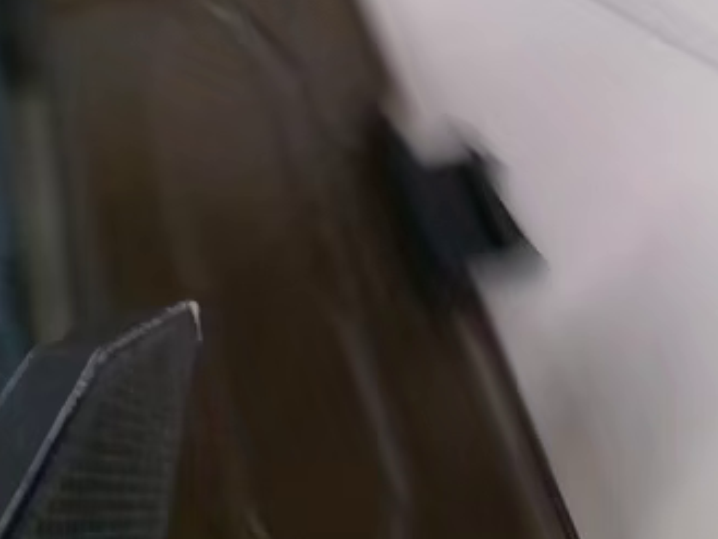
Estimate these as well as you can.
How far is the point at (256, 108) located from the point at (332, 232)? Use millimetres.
Around 39mm.
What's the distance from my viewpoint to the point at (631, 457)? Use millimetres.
Maybe 156mm.
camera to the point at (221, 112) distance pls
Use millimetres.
Maybe 194mm.
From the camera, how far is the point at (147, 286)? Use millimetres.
It's 170mm away.
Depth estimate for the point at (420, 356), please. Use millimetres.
The camera is 163mm from the point at (420, 356).
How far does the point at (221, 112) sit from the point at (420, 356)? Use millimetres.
74mm or so.
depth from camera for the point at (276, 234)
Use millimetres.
Around 177mm.
